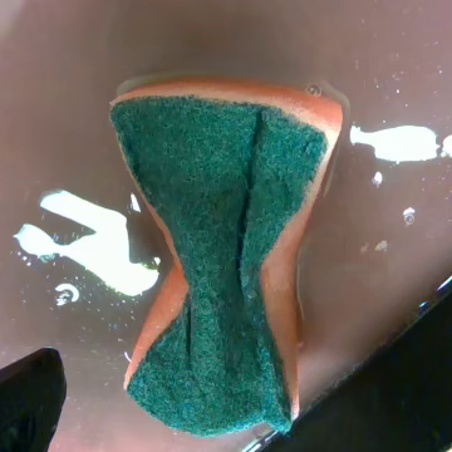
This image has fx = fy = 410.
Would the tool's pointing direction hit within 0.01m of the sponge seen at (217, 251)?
No
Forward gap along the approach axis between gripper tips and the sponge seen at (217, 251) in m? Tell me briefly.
Roughly 0.015m.
